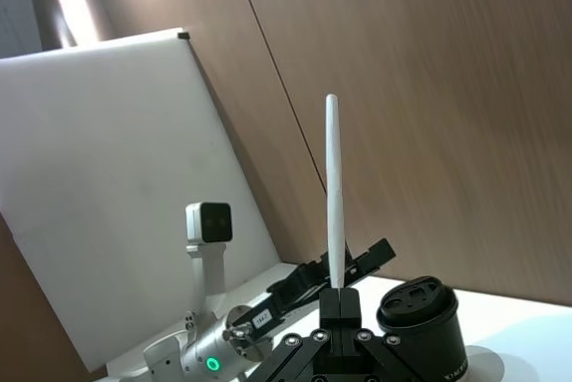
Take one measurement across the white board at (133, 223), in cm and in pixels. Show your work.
Actual size ≈ 66.7 cm
Edges: (61, 51), (175, 321)
Size in the image = √((175 - 61)² + (321 - 51)²) = 293 px
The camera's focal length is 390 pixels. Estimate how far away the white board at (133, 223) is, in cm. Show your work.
Depth = focal length · actual size / size in the image = 390 · 66.7 / 293 = 88.8 cm
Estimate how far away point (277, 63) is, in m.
0.75
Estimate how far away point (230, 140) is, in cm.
106.5
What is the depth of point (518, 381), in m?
0.40
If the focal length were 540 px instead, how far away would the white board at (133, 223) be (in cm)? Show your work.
Depth = focal length · actual size / size in the image = 540 · 66.7 / 293 = 122.9 cm
